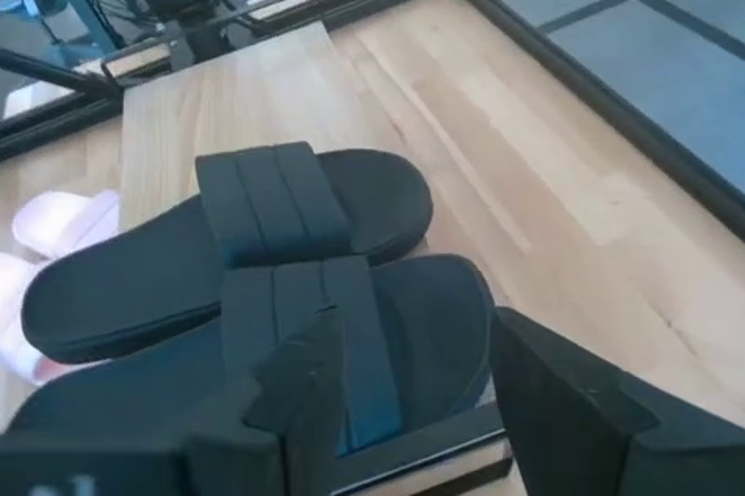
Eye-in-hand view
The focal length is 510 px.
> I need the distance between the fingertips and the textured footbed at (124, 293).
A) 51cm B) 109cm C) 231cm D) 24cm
D)
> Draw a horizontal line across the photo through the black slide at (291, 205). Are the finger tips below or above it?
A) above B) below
B)
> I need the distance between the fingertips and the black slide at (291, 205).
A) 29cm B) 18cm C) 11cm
B)
